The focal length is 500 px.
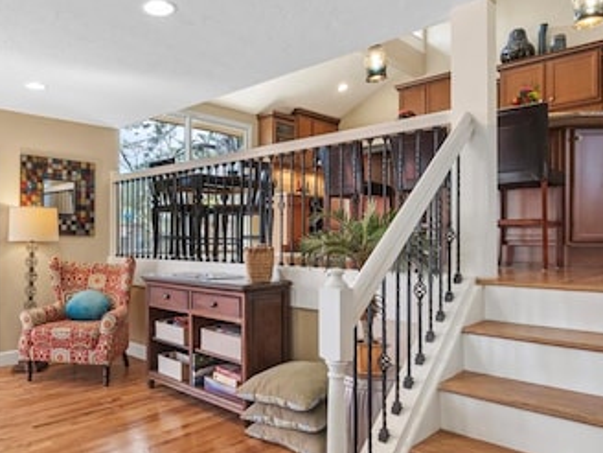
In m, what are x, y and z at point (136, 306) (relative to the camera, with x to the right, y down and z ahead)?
(-1.67, 0.81, 4.74)

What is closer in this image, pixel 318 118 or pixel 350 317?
pixel 350 317

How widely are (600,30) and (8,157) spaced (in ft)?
20.3

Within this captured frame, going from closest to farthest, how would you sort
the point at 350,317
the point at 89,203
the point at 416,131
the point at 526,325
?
the point at 350,317, the point at 526,325, the point at 416,131, the point at 89,203

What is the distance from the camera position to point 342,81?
7.92 m

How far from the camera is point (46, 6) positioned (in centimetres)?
246

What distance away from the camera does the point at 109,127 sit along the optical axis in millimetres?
5208

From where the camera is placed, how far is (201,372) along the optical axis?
11.5ft

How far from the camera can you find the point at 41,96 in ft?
13.1

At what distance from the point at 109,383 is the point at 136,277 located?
1.21 meters

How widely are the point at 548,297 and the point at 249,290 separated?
65.1 inches

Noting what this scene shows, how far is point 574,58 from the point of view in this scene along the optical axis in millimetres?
5401

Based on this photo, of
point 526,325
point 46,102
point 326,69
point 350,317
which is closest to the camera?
point 350,317

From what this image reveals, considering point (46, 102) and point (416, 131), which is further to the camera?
point (46, 102)

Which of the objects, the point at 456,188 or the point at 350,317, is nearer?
the point at 350,317

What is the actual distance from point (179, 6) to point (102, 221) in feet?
10.3

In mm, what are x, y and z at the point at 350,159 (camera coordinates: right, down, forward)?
(309, -467, 3616)

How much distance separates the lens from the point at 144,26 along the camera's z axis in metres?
2.80

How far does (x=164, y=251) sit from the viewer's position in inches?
184

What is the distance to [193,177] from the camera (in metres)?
4.18

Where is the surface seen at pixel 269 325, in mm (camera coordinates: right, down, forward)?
(-241, 675, 3369)

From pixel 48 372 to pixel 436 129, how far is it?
365 cm

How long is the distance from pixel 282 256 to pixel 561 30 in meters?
4.48
